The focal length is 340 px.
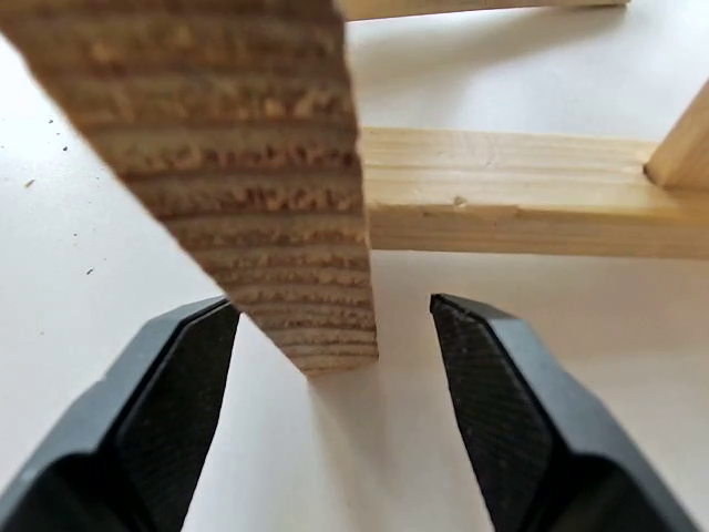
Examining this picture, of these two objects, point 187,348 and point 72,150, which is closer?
point 187,348

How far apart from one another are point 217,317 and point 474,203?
0.249 ft

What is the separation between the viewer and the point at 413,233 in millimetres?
99

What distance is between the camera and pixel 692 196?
10.3 centimetres

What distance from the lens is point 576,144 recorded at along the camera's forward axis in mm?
109

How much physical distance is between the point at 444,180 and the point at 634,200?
5.8 cm

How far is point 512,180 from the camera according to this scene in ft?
0.324

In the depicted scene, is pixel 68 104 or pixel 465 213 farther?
pixel 465 213

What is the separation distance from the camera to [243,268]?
0.060 m

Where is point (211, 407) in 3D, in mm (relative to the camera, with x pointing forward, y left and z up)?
(83, 33, -30)

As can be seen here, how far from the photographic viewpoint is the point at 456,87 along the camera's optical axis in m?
0.173

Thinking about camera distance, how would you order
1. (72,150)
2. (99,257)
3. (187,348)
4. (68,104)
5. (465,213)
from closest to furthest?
(68,104), (187,348), (465,213), (99,257), (72,150)

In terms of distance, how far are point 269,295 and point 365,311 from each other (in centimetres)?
2.4

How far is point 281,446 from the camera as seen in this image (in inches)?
3.92

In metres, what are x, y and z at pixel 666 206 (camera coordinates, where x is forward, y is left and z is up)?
(0.100, -0.097, 0.024)

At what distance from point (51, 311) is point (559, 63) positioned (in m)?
0.262

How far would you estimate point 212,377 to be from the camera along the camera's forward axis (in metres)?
0.084

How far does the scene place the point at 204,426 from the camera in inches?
3.10

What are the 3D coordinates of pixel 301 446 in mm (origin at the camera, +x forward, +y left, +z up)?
(99, 12, -47)

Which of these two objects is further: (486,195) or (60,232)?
(60,232)

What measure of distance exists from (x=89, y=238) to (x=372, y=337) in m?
0.119

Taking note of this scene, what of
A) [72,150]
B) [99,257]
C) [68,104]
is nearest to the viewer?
[68,104]

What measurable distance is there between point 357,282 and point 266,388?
0.187ft
